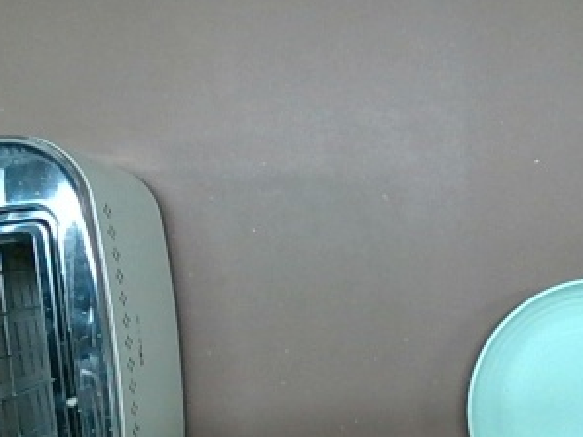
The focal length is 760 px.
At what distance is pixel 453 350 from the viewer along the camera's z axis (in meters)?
0.580

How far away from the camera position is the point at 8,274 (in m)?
0.454

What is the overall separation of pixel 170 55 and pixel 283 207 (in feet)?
0.489

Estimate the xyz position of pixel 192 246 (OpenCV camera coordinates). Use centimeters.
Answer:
(-7.8, 2.3, 59.9)

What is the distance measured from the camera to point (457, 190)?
58.7 cm

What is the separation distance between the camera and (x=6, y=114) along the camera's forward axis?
0.616m

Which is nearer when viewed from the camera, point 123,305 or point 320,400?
point 123,305

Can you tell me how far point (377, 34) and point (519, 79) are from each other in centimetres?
11.6

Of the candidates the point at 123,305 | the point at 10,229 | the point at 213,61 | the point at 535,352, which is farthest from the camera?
the point at 213,61

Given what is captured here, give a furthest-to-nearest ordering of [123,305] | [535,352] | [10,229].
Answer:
[535,352] → [123,305] → [10,229]

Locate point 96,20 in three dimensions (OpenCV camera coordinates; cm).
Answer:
(-15.3, -15.5, 61.4)

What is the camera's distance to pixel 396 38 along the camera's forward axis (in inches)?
23.47

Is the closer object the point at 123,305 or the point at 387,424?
the point at 123,305

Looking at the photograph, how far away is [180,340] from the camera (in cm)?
59.6

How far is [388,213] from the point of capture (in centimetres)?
59.0

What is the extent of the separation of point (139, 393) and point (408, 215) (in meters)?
0.249

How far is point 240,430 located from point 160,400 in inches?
4.10

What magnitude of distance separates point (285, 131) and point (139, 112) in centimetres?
11.7

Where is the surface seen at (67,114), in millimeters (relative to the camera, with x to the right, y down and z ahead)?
(-177, -82, 612)

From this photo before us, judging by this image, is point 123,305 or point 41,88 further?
point 41,88

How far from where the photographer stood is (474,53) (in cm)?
59.1

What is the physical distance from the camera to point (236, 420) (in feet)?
1.934

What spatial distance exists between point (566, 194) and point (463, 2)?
16.9cm
